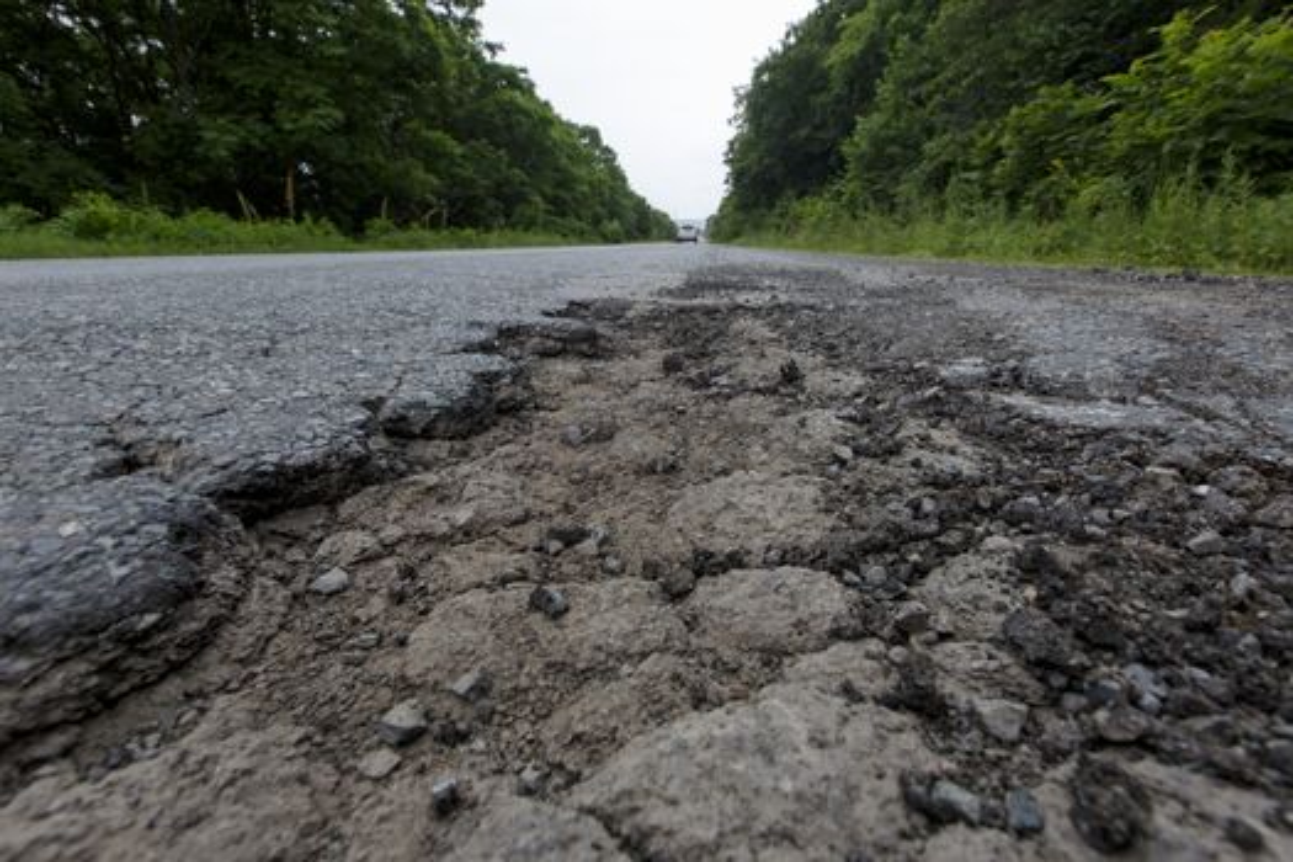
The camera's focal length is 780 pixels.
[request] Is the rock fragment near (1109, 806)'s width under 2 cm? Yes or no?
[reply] No
